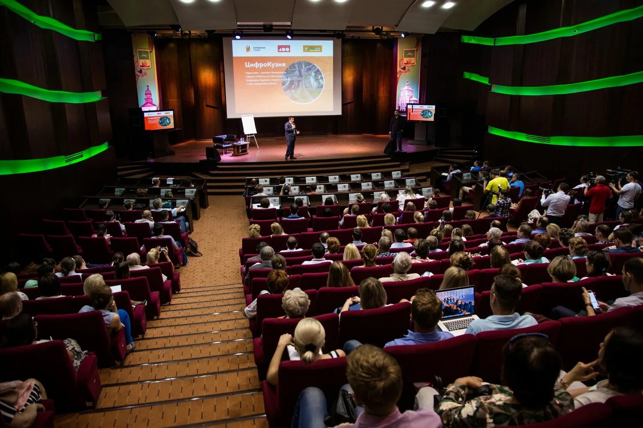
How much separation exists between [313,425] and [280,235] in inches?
184

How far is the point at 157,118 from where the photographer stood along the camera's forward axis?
14.9 meters

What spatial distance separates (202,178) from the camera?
1351 centimetres

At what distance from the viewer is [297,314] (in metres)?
3.22

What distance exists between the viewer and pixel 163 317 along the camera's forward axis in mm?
5492

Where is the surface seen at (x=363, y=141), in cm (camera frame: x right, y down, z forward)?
(167, -291, 1806)

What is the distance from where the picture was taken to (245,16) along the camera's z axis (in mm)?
13828

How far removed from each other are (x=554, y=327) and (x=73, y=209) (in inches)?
370

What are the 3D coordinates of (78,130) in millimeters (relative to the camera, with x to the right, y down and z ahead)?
(-5810, -2001, 10820)

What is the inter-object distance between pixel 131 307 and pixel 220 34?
48.6ft

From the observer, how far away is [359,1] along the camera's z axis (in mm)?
13891

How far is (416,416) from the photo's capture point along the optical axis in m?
1.83

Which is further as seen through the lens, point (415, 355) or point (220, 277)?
point (220, 277)

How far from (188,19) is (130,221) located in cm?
761

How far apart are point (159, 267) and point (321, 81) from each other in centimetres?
1299

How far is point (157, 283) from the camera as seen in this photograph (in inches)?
227

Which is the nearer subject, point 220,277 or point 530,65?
point 220,277

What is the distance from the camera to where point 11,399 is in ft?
8.81

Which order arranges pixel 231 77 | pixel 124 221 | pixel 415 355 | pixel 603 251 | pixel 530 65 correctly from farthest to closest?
pixel 231 77 → pixel 530 65 → pixel 124 221 → pixel 603 251 → pixel 415 355

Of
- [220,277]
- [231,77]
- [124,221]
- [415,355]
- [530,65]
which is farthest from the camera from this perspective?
[231,77]

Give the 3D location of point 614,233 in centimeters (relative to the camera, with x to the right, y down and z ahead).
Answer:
(349, 24, 541)

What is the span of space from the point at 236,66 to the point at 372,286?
14.8m

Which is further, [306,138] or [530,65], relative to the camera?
[306,138]
